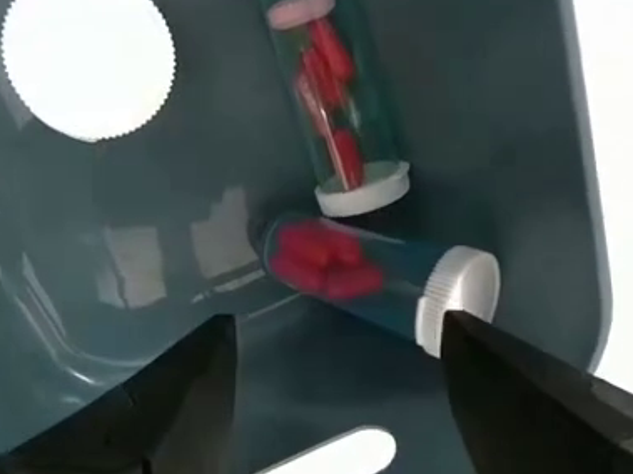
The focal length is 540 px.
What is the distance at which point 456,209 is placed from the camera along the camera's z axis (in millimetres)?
139

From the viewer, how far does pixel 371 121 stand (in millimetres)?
154

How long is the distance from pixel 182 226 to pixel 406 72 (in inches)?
3.00

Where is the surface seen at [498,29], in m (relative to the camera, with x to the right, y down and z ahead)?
(0.034, -0.038, 0.102)

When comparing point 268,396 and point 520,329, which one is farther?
point 268,396

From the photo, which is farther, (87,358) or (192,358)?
(87,358)

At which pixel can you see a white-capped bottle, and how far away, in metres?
(89, 54), 0.087 metres

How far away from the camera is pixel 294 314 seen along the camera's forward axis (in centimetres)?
17.3

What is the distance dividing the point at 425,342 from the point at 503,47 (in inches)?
2.57

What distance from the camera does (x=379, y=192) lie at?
5.91 inches

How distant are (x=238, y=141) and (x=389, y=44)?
5.0cm

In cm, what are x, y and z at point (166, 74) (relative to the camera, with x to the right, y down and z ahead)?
(-2.5, -2.7, 9.1)

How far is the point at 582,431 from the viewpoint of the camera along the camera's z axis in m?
0.065

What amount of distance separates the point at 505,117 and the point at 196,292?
0.102 meters

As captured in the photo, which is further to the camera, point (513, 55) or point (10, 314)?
point (10, 314)

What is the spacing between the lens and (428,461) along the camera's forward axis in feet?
0.394

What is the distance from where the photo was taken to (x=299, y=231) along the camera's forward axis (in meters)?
0.157

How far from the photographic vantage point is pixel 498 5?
0.100 meters
